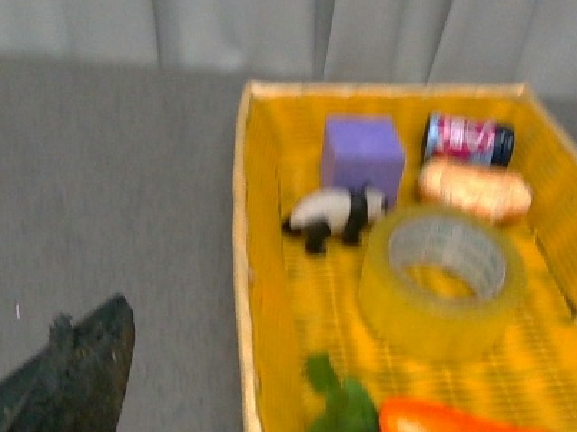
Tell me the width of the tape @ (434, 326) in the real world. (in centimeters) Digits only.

10.7

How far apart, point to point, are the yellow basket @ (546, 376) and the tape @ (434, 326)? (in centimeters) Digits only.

9.5

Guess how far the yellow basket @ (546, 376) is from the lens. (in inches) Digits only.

15.6

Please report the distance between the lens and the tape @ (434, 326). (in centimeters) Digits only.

37.3

